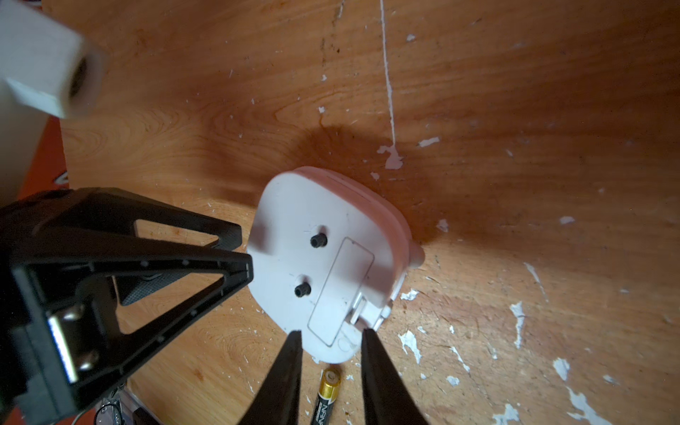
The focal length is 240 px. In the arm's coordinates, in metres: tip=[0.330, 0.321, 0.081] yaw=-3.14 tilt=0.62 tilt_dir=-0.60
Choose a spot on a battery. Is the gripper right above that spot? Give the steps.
Battery: pixel (329, 387)
Going straight down, the gripper lands at: (359, 314)
Error right in the picture ≈ -0.035 m
Error up in the picture ≈ -0.078 m
Picture right, in the arm's axes = (cos(yaw), sin(yaw)) = (cos(-3.14), sin(-3.14)) = (-1.000, -0.002)
Picture up, in the arm's axes = (-sin(yaw), cos(yaw)) = (0.002, -1.000)
Move = error right * picture right + error up * picture up = -0.035 * (-1.000, -0.002) + (-0.078) * (0.002, -1.000) = (0.035, 0.078) m
Goal = tip + move = (0.330, 0.321) + (0.035, 0.078) = (0.365, 0.399) m
Length of the move = sqrt(0.035^2 + 0.078^2) = 0.085 m
Lined up (within 0.02 m)? 0.085 >= 0.02, so no
